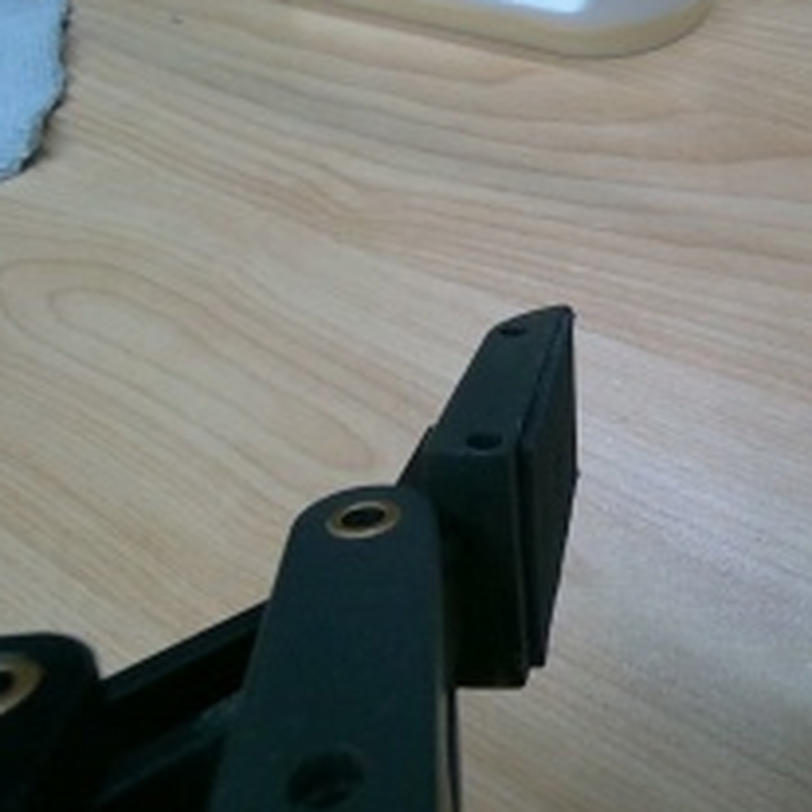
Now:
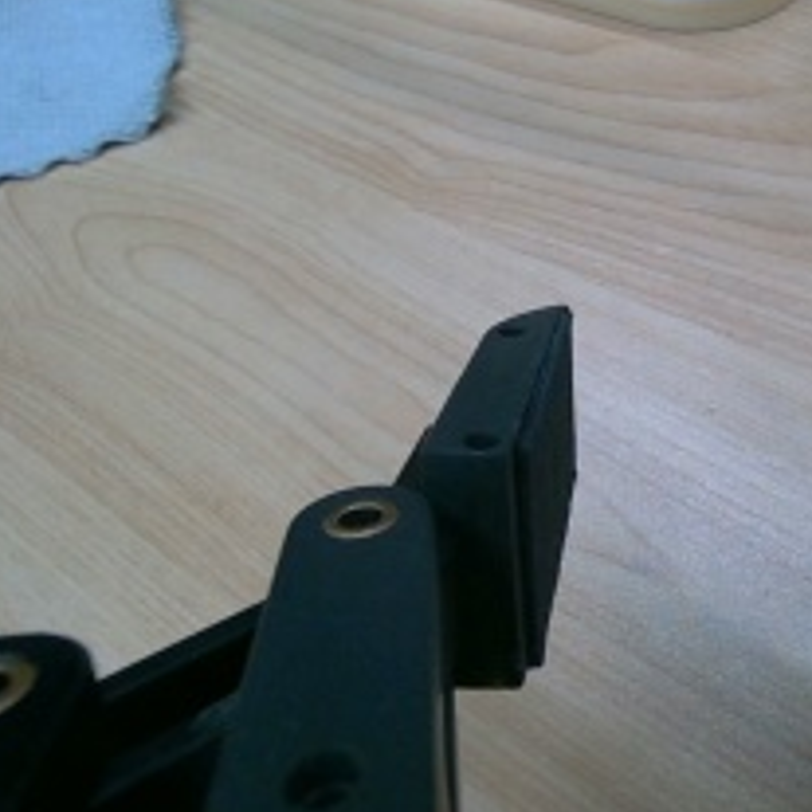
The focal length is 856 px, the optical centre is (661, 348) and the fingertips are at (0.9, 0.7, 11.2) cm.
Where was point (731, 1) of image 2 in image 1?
[640, 28]
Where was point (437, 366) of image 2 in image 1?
[361, 392]
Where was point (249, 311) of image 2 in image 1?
[173, 349]
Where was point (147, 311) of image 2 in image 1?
[70, 354]
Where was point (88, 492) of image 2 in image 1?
[14, 535]
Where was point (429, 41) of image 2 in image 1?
[348, 76]
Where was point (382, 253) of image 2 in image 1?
[305, 285]
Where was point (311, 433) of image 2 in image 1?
[240, 464]
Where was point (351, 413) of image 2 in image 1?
[278, 443]
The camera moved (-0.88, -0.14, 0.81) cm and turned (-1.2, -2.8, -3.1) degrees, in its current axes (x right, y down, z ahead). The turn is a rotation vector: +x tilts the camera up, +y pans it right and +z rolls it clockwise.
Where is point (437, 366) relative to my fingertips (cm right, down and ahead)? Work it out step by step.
Match in image 1: (361, 392)
Lens distortion: small
Without the rotation = (361, 392) rotated by (1.2, 2.8, 3.1) degrees = (406, 359)
Shift in x = 406 - 437 = -31 px
Pixels from centre = 406 - 661 = -255 px
Depth = (focal length * move right - pixels from centre * move ahead) / shift = (856 * (-0.88) - (-255) * 0.81) / (-31) = (-753.28 - (-206.55)) / (-31) = -546.73 / (-31) = 17.6 cm
Right of the camera = (x - centre x) * depth / focal length = (437 - 661) * 17.6 / 856 = -4.6 cm
Down from the camera = (y - centre y) * depth / focal length = (366 - 348) * 17.6 / 856 = 0.4 cm
From the fingertips = (right, down, depth) - fingertips = (-4.6, 0.4, 17.6) - (0.9, 0.7, 11.2) = (-5.5, -0.3, 6.4) cm
Between the fingers? no
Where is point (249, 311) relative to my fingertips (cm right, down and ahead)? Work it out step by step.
Match in image 1: (173, 349)
Lens distortion: small
Without the rotation = (173, 349) rotated by (1.2, 2.8, 3.1) degrees = (228, 307)
Shift in x = 228 - 249 = -21 px
Pixels from centre = 228 - 661 = -433 px
Depth = (focal length * move right - pixels from centre * move ahead) / shift = (856 * (-0.88) - (-433) * 0.81) / (-21) = (-753.28 - (-350.73)) / (-21) = -402.55 / (-21) = 19.2 cm
Right of the camera = (x - centre x) * depth / focal length = (249 - 661) * 19.2 / 856 = -9.2 cm
Down from the camera = (y - centre y) * depth / focal length = (311 - 348) * 19.2 / 856 = -0.8 cm
From the fingertips = (right, down, depth) - fingertips = (-9.2, -0.8, 19.2) - (0.9, 0.7, 11.2) = (-10.1, -1.5, 8.0) cm
Between the fingers? no
